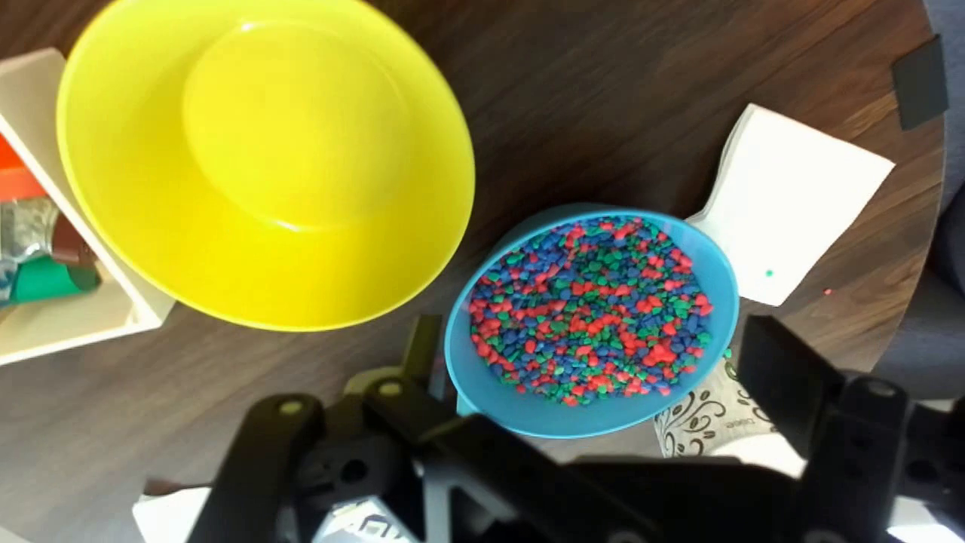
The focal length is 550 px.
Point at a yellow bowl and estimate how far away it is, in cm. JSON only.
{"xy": [301, 283], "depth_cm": 31.2}
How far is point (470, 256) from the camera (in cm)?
36.2
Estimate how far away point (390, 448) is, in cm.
11.0
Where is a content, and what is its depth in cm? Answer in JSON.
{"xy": [587, 310], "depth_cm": 35.9}
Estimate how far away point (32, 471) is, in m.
0.438
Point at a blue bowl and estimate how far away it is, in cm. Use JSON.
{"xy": [562, 418], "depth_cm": 37.9}
